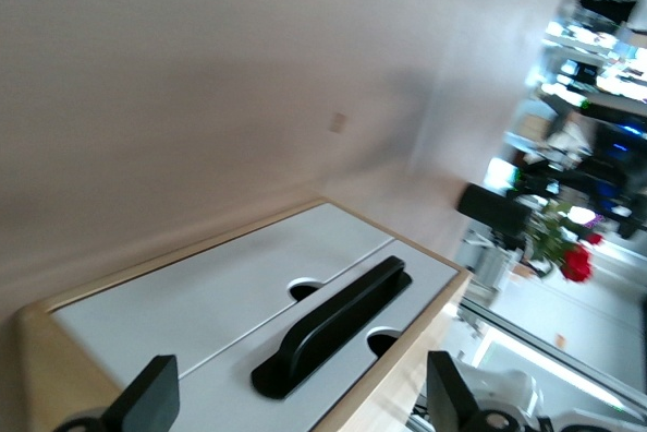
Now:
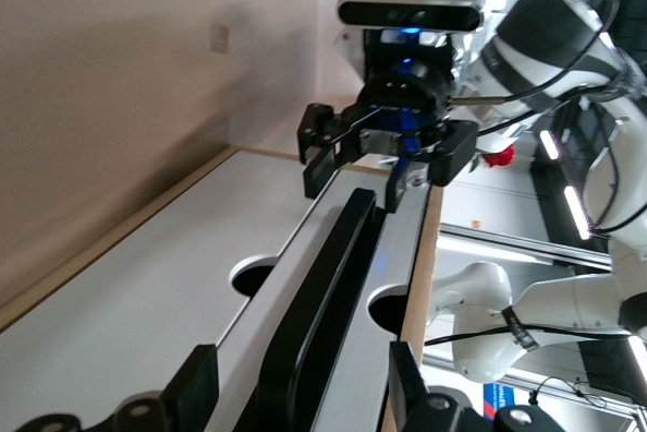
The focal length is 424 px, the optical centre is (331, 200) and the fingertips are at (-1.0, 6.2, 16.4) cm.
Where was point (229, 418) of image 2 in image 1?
[258, 360]
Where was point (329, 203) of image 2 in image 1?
[374, 260]
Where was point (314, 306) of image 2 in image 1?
[327, 315]
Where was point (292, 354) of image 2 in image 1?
[303, 335]
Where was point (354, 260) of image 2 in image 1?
[370, 301]
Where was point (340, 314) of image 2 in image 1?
[345, 331]
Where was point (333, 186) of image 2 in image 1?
[384, 249]
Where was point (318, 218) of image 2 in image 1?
[362, 268]
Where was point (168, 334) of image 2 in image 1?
[239, 306]
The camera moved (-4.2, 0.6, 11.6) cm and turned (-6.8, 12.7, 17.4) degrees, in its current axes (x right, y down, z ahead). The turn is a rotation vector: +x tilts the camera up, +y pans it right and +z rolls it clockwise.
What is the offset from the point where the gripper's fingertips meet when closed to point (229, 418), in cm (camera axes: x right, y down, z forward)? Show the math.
Match in image 1: (258, 360)
Lens distortion: small
Without the rotation = (258, 360) rotated by (6.8, -12.7, -17.4) degrees = (208, 340)
Shift in y = 340 − 418 = -78 px
Pixels from centre = 340 − 200 = 140 px
Depth = (focal length × move down − pixels from centre × move ahead) ÷ shift = (424 × 0.6 − 140 × 11.6) ÷ (-78) = (254.4 − 1624) ÷ (-78) = -1369.6 ÷ (-78) = 17.6 cm
Right of the camera = (x − centre x) × depth ÷ focal length = (229 − 331) × 17.6 ÷ 424 = -4.2 cm
Down from the camera = (y − centre y) × depth ÷ focal length = (418 − 200) × 17.6 ÷ 424 = 9.0 cm
From the fingertips = (right, down, depth) − fingertips = (-4.2, 9.0, 17.6) − (-1.0, 6.2, 16.4) = (-3.2, 2.8, 1.2) cm
Between the fingers? no
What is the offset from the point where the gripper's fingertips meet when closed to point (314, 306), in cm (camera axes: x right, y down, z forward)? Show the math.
Match in image 1: (327, 315)
Lens distortion: small
Without the rotation = (327, 315) rotated by (6.8, -12.7, -17.4) degrees = (261, 275)
Shift in x = 261 − 314 = -53 px
Pixels from centre = 261 − 331 = -70 px
Depth = (focal length × move right − pixels from centre × move ahead) ÷ shift = (424 × (-4.2) − (-70) × 11.6) ÷ (-53) = (-1780.8 − (-812)) ÷ (-53) = -968.8 ÷ (-53) = 18.3 cm
Right of the camera = (x − centre x) × depth ÷ focal length = (314 − 331) × 18.3 ÷ 424 = -0.7 cm
Down from the camera = (y − centre y) × depth ÷ focal length = (306 − 200) × 18.3 ÷ 424 = 4.6 cm
From the fingertips = (right, down, depth) − fingertips = (-0.7, 4.6, 18.3) − (-1.0, 6.2, 16.4) = (0.3, -1.6, 1.9) cm
Between the fingers? no
